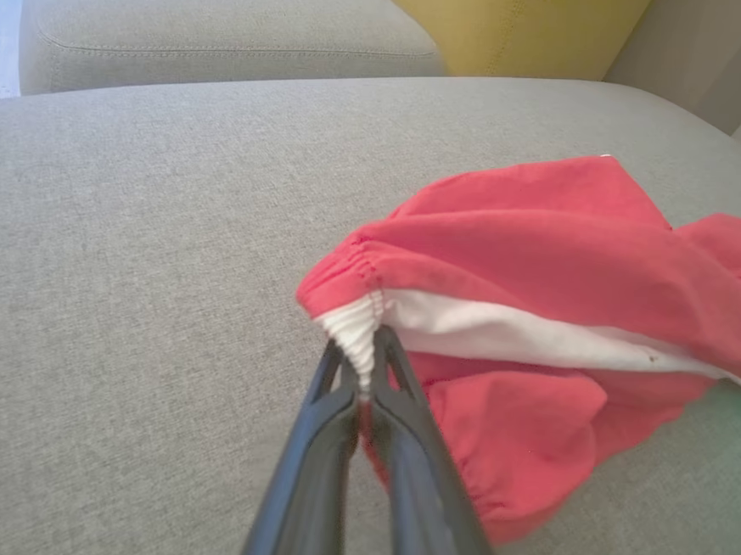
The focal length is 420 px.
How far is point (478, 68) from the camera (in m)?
0.654
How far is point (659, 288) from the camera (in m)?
0.141
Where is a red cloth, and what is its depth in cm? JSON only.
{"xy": [549, 266], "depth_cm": 12.7}
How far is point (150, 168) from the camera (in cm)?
24.2
